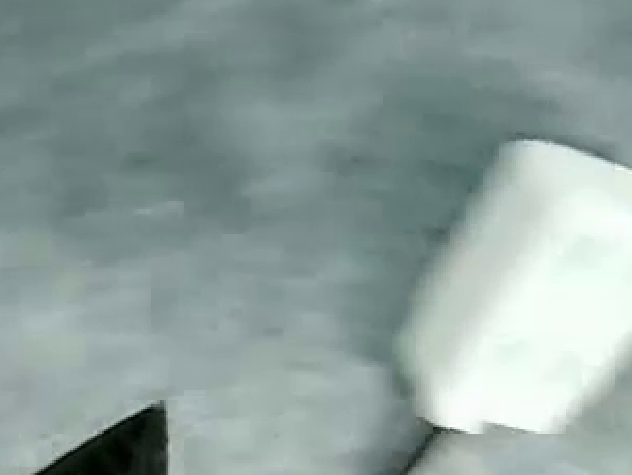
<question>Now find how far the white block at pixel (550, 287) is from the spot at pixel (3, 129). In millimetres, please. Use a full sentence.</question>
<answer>The direct distance between the spot at pixel (3, 129) and the white block at pixel (550, 287) works out to 91 mm.</answer>
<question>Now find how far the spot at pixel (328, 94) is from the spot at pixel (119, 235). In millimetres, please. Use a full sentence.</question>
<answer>The direct distance between the spot at pixel (119, 235) and the spot at pixel (328, 94) works out to 41 mm.</answer>
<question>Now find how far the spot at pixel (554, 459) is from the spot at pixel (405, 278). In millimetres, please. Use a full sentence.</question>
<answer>The direct distance between the spot at pixel (405, 278) and the spot at pixel (554, 459) works out to 63 mm.</answer>
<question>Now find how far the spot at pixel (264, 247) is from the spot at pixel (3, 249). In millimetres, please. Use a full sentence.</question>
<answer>The direct distance between the spot at pixel (3, 249) and the spot at pixel (264, 247) works out to 44 mm.</answer>
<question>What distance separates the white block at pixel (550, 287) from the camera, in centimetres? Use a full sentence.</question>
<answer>Along the camera's viewing axis, the white block at pixel (550, 287) is 15.7 cm out.</answer>
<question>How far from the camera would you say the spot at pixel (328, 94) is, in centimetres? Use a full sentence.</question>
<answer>The spot at pixel (328, 94) lies at roughly 15.0 cm from the camera.</answer>
